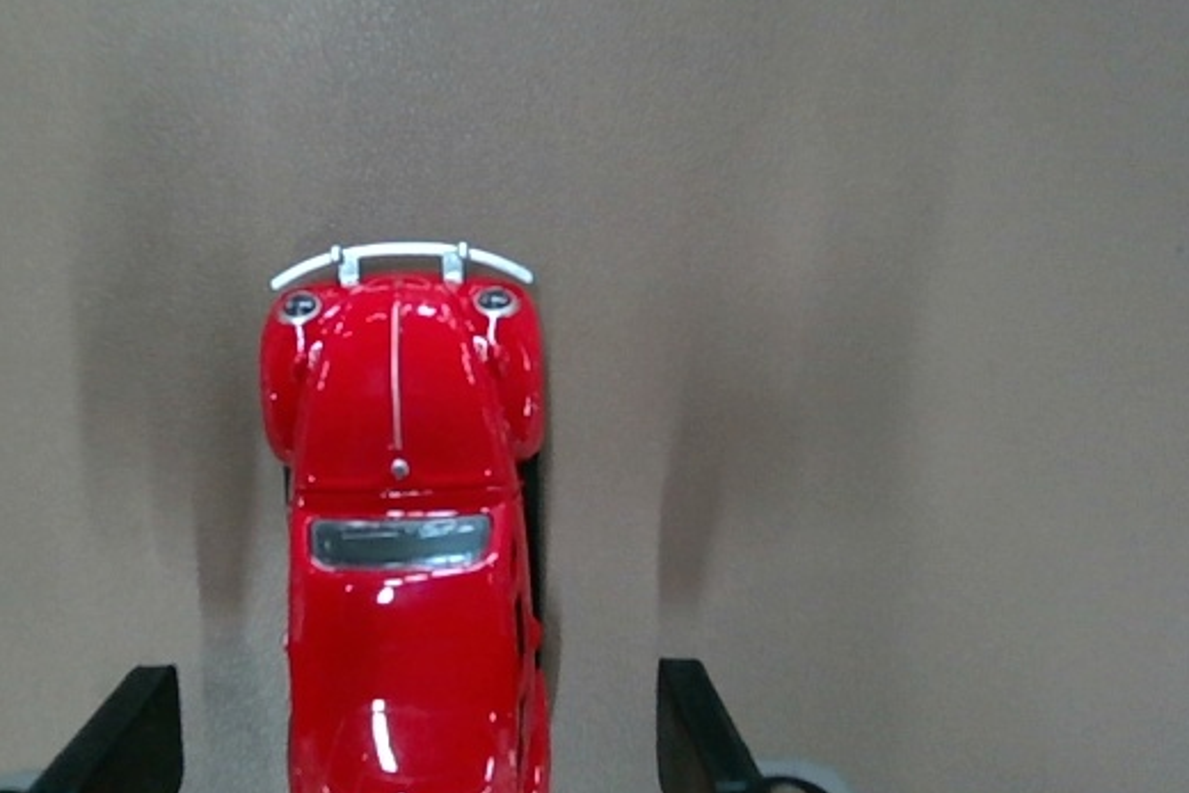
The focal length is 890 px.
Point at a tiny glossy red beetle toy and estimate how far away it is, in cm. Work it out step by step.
Position in the image: (403, 583)
Edges: (288, 571), (532, 560)
Span in the image = √((532 - 288)² + (571 - 560)²) = 244 px
Actual span ≈ 3.8 cm
Distance from the camera = focal length · actual span / span in the image = 890 · 3.8 / 244 = 13.9 cm
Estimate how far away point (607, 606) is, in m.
0.166
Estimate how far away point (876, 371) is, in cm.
16.0
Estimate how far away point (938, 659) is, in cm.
16.8
